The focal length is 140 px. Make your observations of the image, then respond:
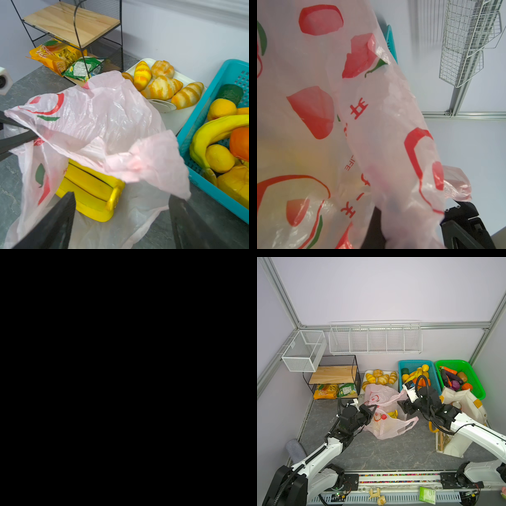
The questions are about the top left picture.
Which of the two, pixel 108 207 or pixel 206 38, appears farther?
pixel 206 38

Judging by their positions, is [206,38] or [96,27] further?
[206,38]

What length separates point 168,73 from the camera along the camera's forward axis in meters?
0.46

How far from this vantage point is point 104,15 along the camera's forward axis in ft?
1.35

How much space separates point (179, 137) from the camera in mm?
269

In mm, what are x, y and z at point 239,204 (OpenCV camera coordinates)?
(168, 110, 213)

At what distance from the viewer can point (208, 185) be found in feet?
0.74

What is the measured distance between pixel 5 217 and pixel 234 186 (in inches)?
18.41

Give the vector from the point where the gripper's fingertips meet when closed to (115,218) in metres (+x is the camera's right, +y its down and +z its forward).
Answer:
(-0.016, 0.136, 0.201)

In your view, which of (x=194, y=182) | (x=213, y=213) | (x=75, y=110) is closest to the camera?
(x=75, y=110)

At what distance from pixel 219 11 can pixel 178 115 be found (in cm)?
27.1

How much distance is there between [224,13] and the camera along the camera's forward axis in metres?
0.35

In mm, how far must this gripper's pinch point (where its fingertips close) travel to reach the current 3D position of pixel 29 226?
135

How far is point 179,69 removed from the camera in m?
0.53

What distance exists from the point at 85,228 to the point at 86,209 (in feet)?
0.23

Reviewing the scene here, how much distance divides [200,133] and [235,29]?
28.1cm

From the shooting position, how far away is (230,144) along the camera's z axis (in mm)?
309

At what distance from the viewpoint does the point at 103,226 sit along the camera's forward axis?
0.954 feet

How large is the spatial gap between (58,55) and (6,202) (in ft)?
1.42

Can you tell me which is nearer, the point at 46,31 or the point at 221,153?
the point at 221,153

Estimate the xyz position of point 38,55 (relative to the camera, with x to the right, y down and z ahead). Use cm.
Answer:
(-29.7, -22.4, 46.9)

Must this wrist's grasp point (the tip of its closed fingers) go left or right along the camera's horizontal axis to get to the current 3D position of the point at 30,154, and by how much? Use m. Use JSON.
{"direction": "left", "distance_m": 0.109}

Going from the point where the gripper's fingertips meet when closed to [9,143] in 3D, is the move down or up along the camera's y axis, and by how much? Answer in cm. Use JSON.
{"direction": "up", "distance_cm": 2.7}

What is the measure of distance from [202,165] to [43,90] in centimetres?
54.0

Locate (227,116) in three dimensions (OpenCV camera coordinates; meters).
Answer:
(0.234, -0.018, 0.323)

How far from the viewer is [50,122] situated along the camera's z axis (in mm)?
167

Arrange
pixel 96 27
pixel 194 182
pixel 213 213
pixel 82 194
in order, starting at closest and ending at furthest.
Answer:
1. pixel 194 182
2. pixel 82 194
3. pixel 213 213
4. pixel 96 27
